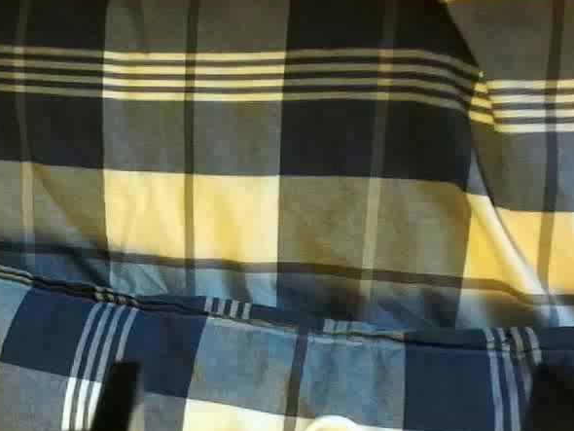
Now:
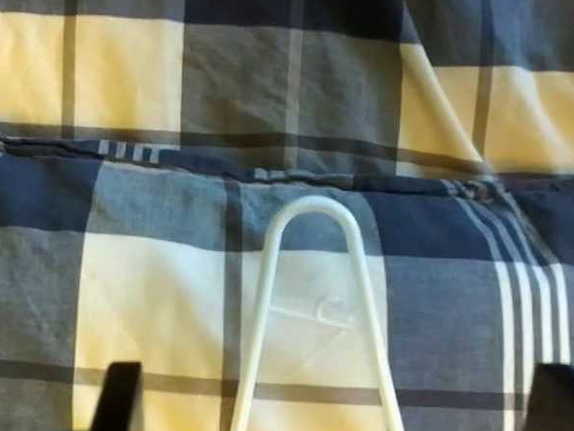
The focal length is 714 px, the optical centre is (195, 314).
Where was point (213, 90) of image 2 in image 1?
[304, 230]
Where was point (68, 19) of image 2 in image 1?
[187, 177]
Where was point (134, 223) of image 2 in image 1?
[221, 390]
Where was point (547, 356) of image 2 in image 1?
out of view
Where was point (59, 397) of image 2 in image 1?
out of view
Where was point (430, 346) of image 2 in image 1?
out of view
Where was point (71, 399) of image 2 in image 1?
out of view
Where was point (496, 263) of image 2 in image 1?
out of view
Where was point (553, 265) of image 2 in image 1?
out of view
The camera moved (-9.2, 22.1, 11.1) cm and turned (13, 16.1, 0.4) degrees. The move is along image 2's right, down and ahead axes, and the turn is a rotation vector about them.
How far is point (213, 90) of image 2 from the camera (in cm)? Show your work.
In image 1: (304, 230)
Lens distortion: small
Corrected for the turn = (304, 230) rotated by (-13, -16.1, -0.4) degrees = (101, 394)
Parallax in y = 394 − 90 = 304 px
Pixels from centre = 394 − 314 = 80 px
Depth = (focal length × move down − pixels from centre × move ahead) ÷ parallax = (714 × 22.1 − 80 × 11.1) ÷ 304 = (15779.4 − 888) ÷ 304 = 14891.4 ÷ 304 = 49.0 cm
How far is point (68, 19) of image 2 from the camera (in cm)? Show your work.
In image 1: (187, 177)
Lens distortion: small
Corrected for the turn = (187, 177) rotated by (-13, -16.1, -0.4) degrees = (-19, 340)
Parallax in y = 340 − 19 = 321 px
Pixels from centre = 340 − 314 = 26 px
Depth = (focal length × move down − pixels from centre × move ahead) ÷ parallax = (714 × 22.1 − 26 × 11.1) ÷ 321 = (15779.4 − 288.6) ÷ 321 = 15490.8 ÷ 321 = 48.3 cm
